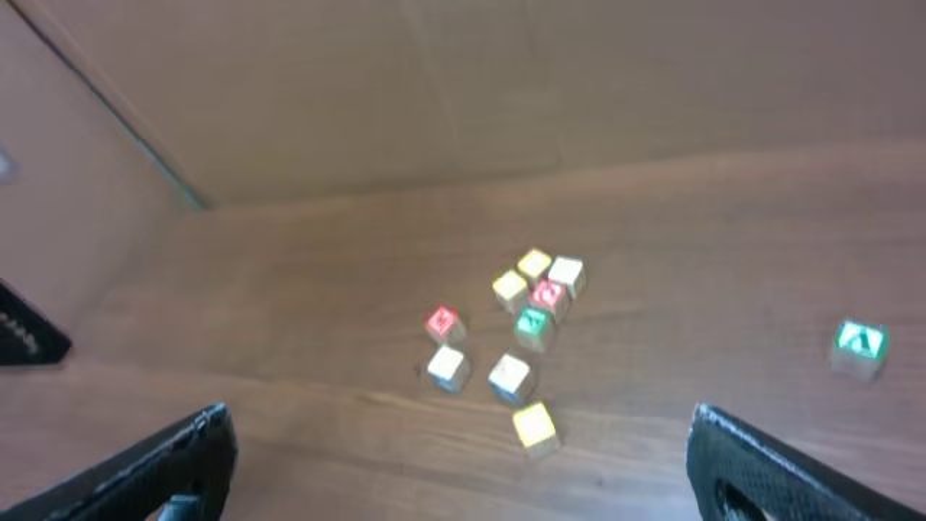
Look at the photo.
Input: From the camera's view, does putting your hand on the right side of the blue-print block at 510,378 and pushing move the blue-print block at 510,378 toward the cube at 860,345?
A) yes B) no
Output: B)
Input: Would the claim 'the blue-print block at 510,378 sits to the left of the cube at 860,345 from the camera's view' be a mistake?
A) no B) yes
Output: A)
